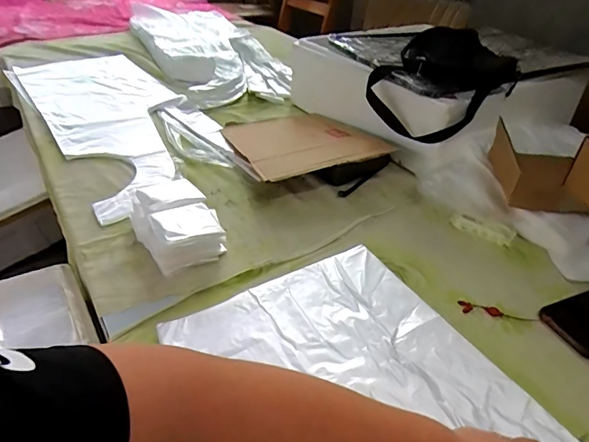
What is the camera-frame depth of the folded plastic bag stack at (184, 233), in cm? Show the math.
Edges: (165, 181), (193, 266)
Real span across the line of sight ≈ 12.7 cm
Span in pixels = √((193 - 165)² + (266 - 181)²) = 89 px
Focal length ≈ 440 px
Distance from the camera = focal length × real span / span in pixels = 440 × 12.7 / 89 = 62.8 cm
